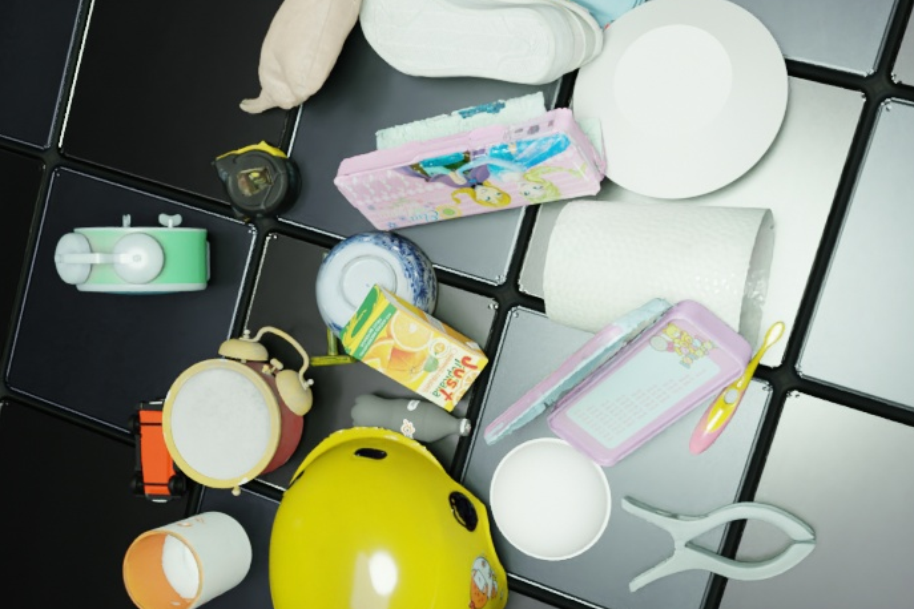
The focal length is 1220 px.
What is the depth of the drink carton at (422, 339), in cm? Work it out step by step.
Edge pixels: (353, 315), (472, 385)
Real size ≈ 12.2 cm
Size in pixels = √((472 − 353)² + (385 − 315)²) = 138 px
Distance from the camera = focal length × real size ÷ size in pixels = 1220 × 12.2 ÷ 138 = 107.9 cm
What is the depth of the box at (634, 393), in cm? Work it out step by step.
Edge pixels: (492, 439), (694, 301)
Real size ≈ 19.5 cm
Size in pixels = √((694 − 492)² + (439 − 301)²) = 245 px
Distance from the camera = focal length × real size ÷ size in pixels = 1220 × 19.5 ÷ 245 = 97.1 cm
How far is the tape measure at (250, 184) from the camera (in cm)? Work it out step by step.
Edge pixels: (245, 146), (277, 213)
Real size ≈ 7.0 cm
Size in pixels = √((277 − 245)² + (213 − 146)²) = 74 px
Distance from the camera = focal length × real size ÷ size in pixels = 1220 × 7.0 ÷ 74 = 115.4 cm
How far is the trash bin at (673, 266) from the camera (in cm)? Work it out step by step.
Edge pixels: (544, 260), (768, 275)
Real size ≈ 18.4 cm
Size in pixels = √((768 − 544)² + (275 − 260)²) = 225 px
Distance from the camera = focal length × real size ÷ size in pixels = 1220 × 18.4 ÷ 225 = 99.8 cm
